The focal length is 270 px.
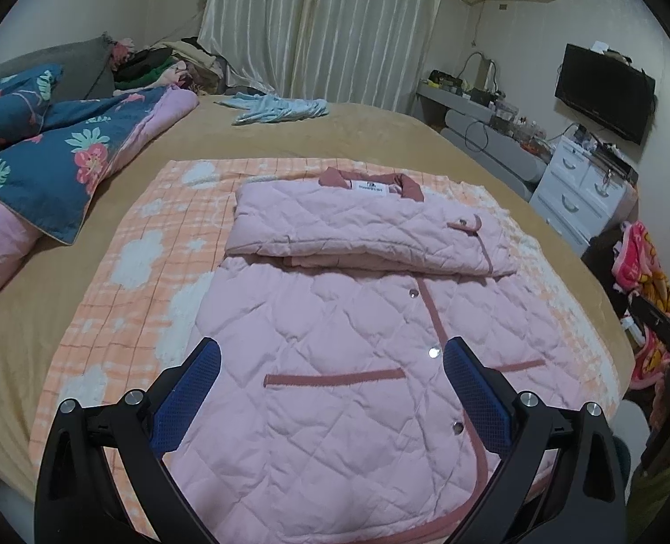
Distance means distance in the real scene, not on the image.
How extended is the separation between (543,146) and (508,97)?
842 millimetres

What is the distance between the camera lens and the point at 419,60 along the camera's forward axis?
6.969 feet

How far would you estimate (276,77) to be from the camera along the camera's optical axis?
6.841ft

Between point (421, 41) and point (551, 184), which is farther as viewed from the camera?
point (421, 41)

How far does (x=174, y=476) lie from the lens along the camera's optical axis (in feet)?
0.51

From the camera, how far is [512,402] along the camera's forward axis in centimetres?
6.4

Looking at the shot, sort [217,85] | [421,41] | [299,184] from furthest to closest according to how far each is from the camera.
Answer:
[421,41] → [217,85] → [299,184]

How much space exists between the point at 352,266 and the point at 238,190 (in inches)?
10.49

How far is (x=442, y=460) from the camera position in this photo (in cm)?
20.7

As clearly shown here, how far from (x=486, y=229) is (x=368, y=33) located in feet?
8.56

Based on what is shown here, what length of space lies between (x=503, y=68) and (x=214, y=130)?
8.367ft

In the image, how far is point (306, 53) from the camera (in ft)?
6.43

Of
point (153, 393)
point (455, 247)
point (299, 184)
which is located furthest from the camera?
point (299, 184)

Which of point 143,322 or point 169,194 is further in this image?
point 169,194

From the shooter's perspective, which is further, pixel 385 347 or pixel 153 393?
pixel 385 347

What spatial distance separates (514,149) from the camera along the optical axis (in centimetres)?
140.3

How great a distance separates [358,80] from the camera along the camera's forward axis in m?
2.25

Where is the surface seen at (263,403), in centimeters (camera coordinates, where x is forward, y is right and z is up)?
(22.6, -6.5, -12.2)

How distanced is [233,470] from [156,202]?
0.53 metres

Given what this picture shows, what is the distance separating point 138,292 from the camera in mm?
320

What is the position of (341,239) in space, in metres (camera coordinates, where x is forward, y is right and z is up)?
(0.363, 0.008, 0.044)

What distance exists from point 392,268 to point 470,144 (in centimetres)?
197.7

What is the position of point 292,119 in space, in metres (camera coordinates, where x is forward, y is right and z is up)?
(1.015, -0.177, 0.644)
